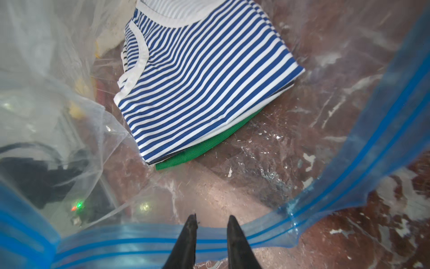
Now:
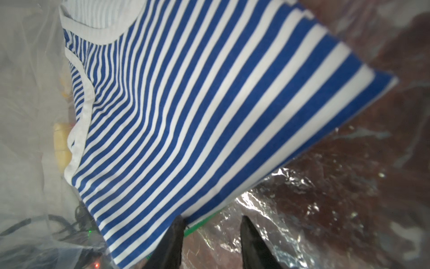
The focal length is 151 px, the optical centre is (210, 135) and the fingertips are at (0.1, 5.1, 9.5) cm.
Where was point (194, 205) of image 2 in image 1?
[208, 123]
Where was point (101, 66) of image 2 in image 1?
[161, 39]
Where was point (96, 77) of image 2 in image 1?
[153, 45]
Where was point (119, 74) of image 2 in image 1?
[174, 47]
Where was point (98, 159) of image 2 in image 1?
[143, 93]
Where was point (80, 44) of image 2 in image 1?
[146, 22]
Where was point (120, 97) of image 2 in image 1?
[169, 61]
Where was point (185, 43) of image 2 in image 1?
[226, 40]
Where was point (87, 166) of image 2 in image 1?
[134, 95]
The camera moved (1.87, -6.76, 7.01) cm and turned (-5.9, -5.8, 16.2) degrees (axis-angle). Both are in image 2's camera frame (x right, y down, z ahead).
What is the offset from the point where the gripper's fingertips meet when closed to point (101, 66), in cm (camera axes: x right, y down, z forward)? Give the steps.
Same point in image 1: (161, 39)
Lens distortion: small
With the camera's turn undone = (161, 39) rotated by (5.9, 5.8, -16.2) degrees = (147, 36)
Parallax in x = 147 - 101 = 46 px
Pixels from centre = 147 - 210 = -63 px
Depth = (focal length * move right - pixels from centre * move ahead) / parallax = (151 * 1.87 - (-63) * 7.01) / 46 = (282.37 - (-441.63)) / 46 = 724 / 46 = 15.7 cm
Right of the camera: about -11.3 cm
Down from the camera: about -6.7 cm
From the fingertips = (right, down, depth) - fingertips = (-11.3, -6.7, 15.7) - (0.1, 5.1, 9.5) = (-11.4, -11.8, 6.2) cm
Between the fingers? no
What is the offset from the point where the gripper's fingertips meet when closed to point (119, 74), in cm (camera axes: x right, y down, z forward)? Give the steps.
Same point in image 1: (174, 47)
Lens distortion: small, but non-square pixels can throw off triangulation
Estimated depth: about 13.3 cm
Right of the camera: about -8.0 cm
Down from the camera: about -5.0 cm
From the fingertips = (right, down, depth) - fingertips = (-8.0, -5.0, 13.3) - (0.1, 5.1, 9.5) = (-8.1, -10.1, 3.8) cm
Between the fingers? no
